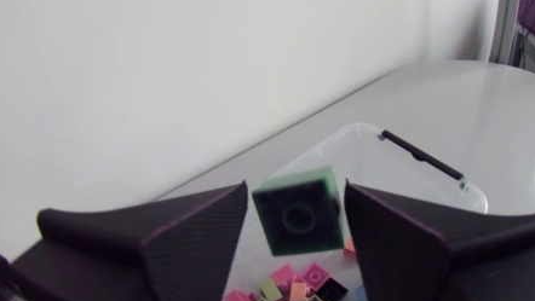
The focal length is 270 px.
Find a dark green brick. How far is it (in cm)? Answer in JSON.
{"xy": [297, 210], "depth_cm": 9.6}
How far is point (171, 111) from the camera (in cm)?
45.2
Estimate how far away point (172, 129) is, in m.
0.47
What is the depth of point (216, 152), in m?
0.55
